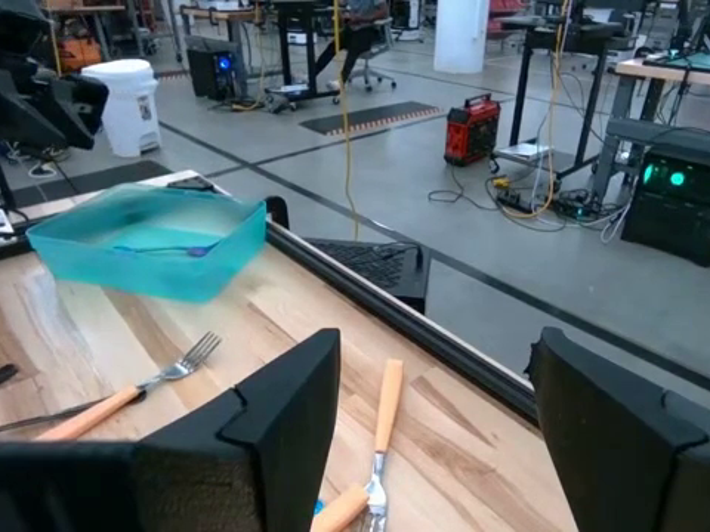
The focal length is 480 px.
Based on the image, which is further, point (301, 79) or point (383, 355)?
point (301, 79)

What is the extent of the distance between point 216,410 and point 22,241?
0.80 metres

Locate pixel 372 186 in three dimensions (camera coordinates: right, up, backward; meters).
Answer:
(0.120, 0.528, -3.219)

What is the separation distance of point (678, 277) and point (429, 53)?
5231mm

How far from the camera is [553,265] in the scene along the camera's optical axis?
2.31m

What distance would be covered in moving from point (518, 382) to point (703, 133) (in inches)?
99.09

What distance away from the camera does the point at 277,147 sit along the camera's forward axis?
3.93 m

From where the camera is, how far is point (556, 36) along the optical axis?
9.163 ft

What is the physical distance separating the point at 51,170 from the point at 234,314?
11.657 ft

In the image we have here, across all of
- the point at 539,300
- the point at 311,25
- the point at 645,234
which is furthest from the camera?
the point at 311,25

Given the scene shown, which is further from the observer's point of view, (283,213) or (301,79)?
(301,79)

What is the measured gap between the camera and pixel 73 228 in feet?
2.28

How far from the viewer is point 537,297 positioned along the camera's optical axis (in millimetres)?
2083

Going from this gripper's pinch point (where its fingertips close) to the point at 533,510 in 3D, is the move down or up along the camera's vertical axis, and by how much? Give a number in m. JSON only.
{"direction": "down", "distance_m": 0.170}

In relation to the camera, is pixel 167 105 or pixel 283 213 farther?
pixel 167 105

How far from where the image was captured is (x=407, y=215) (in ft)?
9.35

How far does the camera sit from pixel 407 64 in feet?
20.66

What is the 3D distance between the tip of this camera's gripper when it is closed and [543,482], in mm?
342

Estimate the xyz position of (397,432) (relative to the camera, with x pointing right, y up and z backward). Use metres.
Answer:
(0.039, -0.149, -0.429)

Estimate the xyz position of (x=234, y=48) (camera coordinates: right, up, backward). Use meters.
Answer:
(-1.182, 2.157, -4.845)

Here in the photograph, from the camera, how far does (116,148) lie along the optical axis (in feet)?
12.25

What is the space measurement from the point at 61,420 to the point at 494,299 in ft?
6.08

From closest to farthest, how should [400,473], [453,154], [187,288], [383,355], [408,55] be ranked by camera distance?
[400,473] → [383,355] → [187,288] → [453,154] → [408,55]

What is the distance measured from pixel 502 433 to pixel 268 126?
171.31 inches

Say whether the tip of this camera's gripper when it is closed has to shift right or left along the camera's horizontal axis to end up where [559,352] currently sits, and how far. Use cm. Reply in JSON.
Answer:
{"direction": "right", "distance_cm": 1.9}

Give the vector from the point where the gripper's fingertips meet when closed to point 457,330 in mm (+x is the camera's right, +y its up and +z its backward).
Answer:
(397, -240, -1803)

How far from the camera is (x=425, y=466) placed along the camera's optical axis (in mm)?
397
